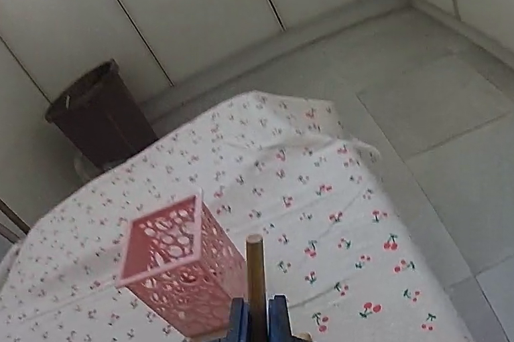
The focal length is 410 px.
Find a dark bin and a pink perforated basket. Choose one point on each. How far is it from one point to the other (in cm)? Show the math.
Dark bin: pixel (96, 111), depth ≈ 102.8 cm
Pink perforated basket: pixel (182, 265), depth ≈ 29.8 cm
Offset across the image ≈ 48.8 cm
Depth offset = 102.8 - 29.8 = 73.0 cm
Total distance = √(offset across the image² + depth offset²) = √(48.8² + 73.0²) = 87.8 cm
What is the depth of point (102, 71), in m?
1.170
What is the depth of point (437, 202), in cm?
67.9
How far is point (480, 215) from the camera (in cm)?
61.9
